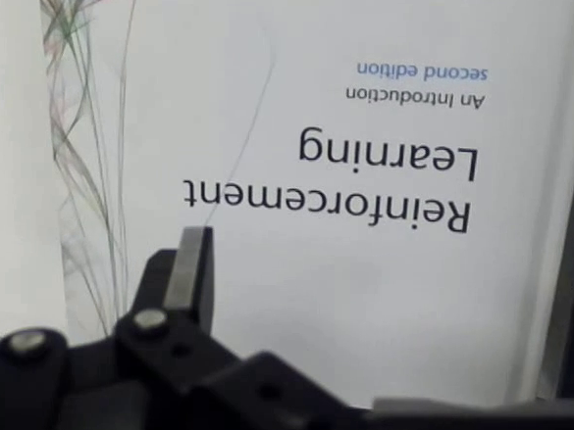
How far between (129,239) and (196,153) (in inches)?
1.79

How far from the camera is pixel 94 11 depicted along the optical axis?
223mm

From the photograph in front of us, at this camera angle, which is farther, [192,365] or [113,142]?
[113,142]

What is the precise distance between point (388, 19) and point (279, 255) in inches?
3.64

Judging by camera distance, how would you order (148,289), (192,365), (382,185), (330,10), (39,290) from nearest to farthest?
(192,365), (148,289), (330,10), (382,185), (39,290)

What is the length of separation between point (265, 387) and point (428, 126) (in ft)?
0.48

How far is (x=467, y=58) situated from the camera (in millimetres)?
212

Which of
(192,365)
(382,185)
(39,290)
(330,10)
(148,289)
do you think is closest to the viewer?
(192,365)

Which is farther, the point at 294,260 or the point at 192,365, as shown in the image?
the point at 294,260

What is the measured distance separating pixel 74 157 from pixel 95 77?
32 mm

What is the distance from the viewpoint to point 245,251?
24.9 centimetres

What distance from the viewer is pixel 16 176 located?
0.29 meters

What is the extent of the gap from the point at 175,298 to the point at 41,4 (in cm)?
15.0

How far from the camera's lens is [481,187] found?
8.97 inches

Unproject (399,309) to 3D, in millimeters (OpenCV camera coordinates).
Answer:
(41, 34, 249)

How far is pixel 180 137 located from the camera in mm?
236

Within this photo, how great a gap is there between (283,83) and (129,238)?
8.5 cm

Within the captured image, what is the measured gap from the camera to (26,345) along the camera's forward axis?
0.10 m

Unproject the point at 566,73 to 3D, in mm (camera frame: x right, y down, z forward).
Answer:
(87, -44, 210)

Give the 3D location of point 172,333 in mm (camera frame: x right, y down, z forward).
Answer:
(-19, 20, 112)

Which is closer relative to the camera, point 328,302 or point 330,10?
point 330,10

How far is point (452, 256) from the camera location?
0.24m

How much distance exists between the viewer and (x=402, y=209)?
0.770ft
